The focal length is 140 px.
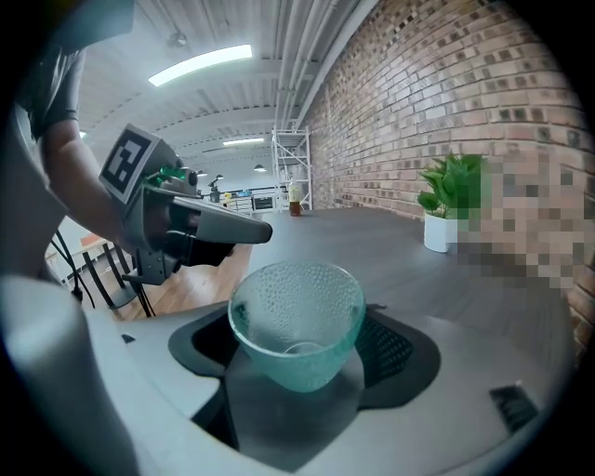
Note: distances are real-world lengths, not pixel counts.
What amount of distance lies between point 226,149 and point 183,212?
5.299 m

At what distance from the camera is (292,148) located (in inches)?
120.11

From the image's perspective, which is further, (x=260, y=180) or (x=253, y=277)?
(x=260, y=180)

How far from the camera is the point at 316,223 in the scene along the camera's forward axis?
0.637m

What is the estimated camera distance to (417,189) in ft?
1.922

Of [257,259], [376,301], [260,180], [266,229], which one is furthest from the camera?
[260,180]

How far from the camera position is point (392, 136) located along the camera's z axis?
65.6cm

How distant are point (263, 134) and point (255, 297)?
204.01 inches

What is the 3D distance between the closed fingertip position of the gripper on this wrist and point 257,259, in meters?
0.274

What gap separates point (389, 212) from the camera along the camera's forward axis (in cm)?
80.7

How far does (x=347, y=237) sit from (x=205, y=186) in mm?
5526

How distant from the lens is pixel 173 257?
121 mm

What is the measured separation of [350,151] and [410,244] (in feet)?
3.619

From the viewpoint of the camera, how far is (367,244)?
39.0 cm

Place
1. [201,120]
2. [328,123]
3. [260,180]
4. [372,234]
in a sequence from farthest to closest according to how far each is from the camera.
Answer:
1. [260,180]
2. [201,120]
3. [328,123]
4. [372,234]

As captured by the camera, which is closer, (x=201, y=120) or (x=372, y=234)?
(x=372, y=234)

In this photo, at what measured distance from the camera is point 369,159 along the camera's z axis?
916 millimetres

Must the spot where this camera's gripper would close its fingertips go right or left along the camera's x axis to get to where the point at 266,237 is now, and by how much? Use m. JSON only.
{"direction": "left", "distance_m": 0.028}

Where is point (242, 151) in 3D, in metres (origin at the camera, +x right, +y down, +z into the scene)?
(-1.872, -2.742, 4.097)

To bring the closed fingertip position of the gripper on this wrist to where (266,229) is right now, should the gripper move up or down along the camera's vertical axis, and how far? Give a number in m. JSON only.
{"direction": "up", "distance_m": 0.058}

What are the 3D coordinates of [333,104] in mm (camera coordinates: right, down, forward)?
(387, -1441, 1216)

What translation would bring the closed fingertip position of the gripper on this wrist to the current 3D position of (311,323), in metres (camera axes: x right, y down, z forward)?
(0.018, 0.021, -0.003)

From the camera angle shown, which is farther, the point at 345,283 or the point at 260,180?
the point at 260,180

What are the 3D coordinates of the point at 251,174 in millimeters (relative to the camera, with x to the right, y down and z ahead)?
(-1617, -2036, 4487)

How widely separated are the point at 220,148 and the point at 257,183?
174.9 cm

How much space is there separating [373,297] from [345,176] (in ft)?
4.401

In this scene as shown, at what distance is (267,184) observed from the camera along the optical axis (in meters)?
4.722
